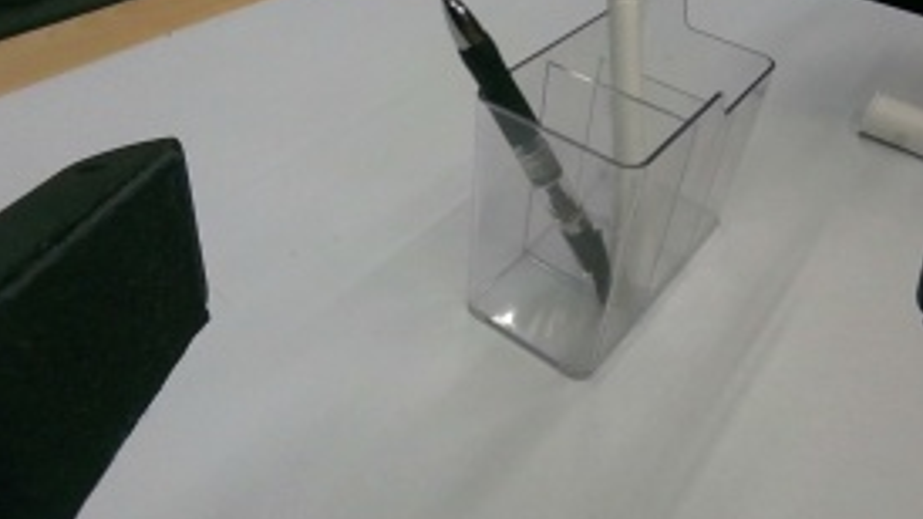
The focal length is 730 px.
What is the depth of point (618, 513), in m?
0.237
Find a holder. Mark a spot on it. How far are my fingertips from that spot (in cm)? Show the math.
Where the fingertips would meet: at (574, 209), depth ≈ 11.2 cm
Holder: at (648, 193), depth ≈ 23.0 cm
Forward = object depth − fingertip depth = 23.0 − 11.2 = 11.8 cm
Right of the fingertips ≈ 3.4 cm
Down from the fingertips ≈ -0.3 cm
Total distance = √(forward² + right² + down²) = √(11.8² + 3.4² + (-0.3)²) = 12.3 cm
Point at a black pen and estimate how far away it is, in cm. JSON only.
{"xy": [480, 55], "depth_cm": 22.5}
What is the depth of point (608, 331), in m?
0.268
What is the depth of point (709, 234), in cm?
34.3
